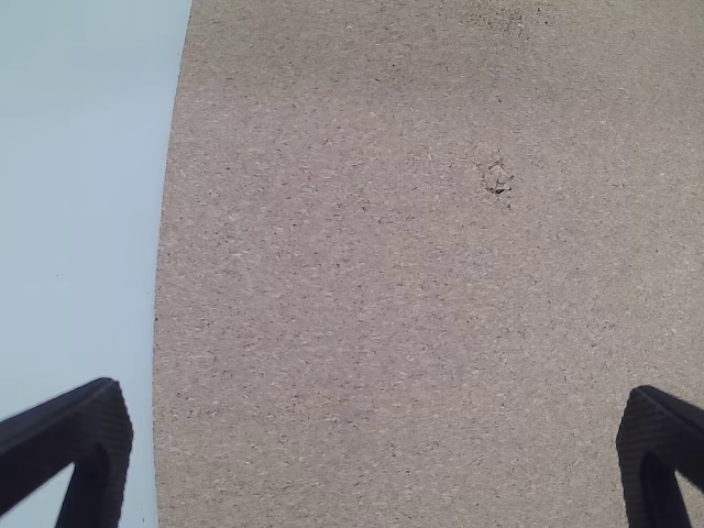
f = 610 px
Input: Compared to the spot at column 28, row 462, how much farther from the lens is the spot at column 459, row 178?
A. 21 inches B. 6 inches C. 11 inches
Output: B
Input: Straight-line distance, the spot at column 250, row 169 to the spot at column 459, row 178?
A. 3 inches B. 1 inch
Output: A
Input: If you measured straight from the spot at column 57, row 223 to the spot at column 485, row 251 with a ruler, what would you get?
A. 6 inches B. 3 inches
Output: A
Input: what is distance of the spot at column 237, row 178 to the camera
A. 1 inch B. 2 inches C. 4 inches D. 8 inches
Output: D
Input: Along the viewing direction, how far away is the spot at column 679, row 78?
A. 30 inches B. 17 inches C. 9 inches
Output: C
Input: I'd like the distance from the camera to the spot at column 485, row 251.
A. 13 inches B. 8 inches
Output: B
